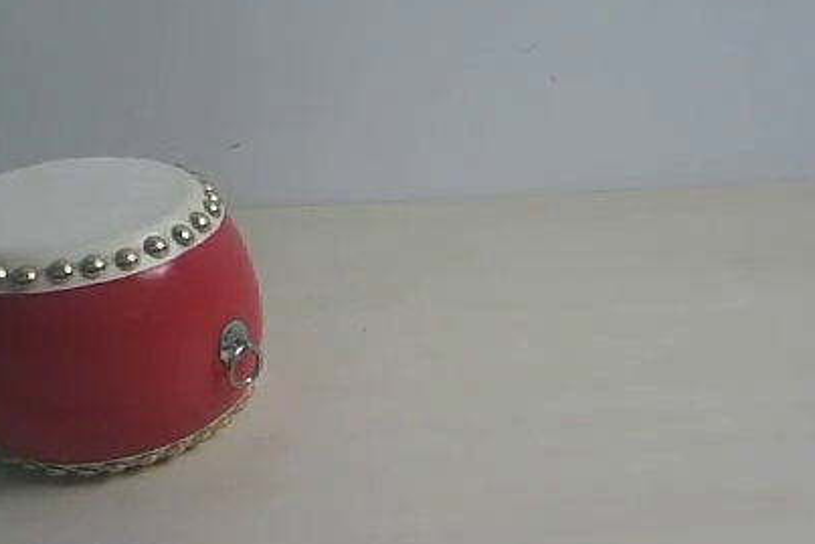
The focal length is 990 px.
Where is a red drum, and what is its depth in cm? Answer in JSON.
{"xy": [83, 310], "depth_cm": 38.4}
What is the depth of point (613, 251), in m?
0.61
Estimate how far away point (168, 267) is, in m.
0.40
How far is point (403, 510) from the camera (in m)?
0.41
